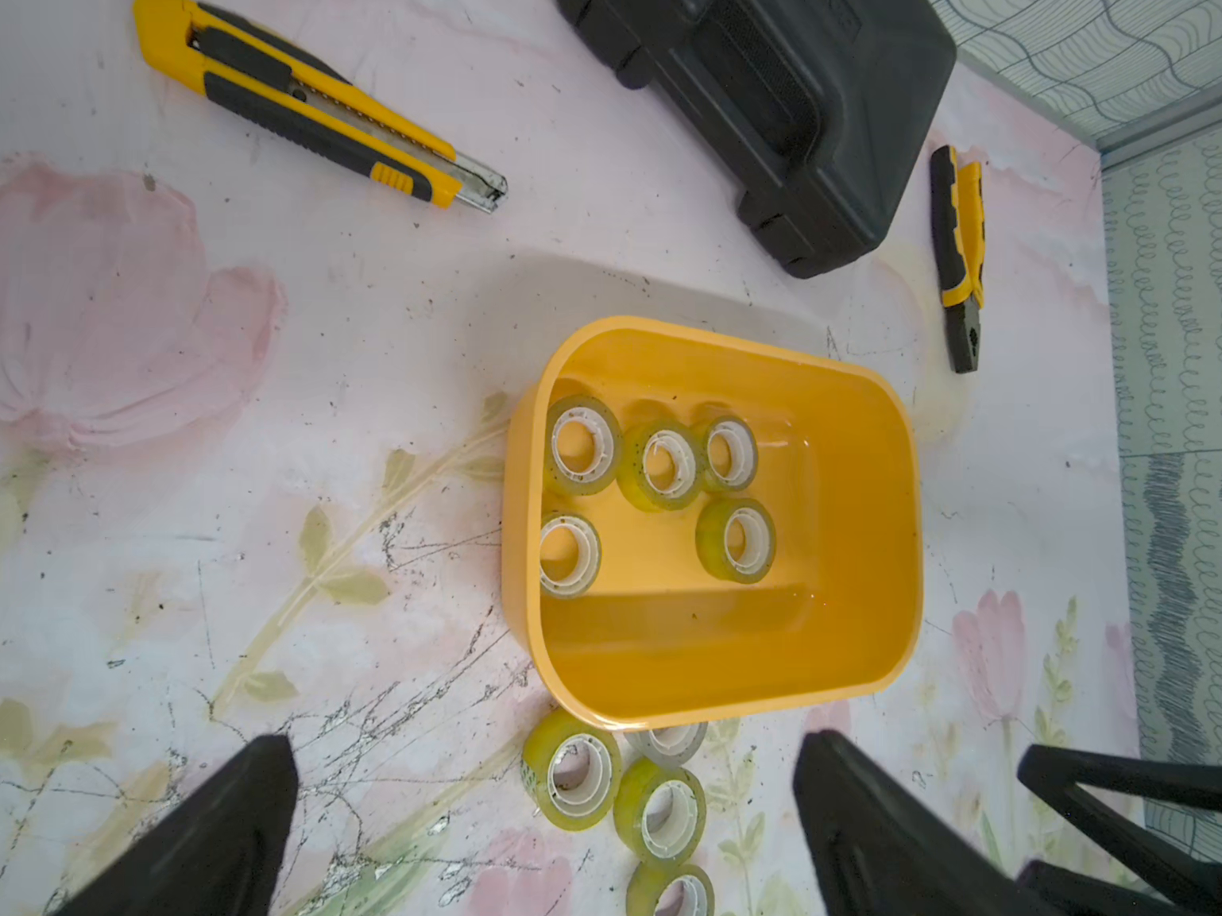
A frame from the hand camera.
In the real world, how wide is the green-printed roll located at column 739, row 564?
4.9 cm
Give the 3D distance separating the green-printed roll located at column 739, row 564 and the yellowish roll located at column 664, row 488.
6.5 cm
What depth does the camera see the green-printed roll located at column 739, row 564 at?
31.5 cm
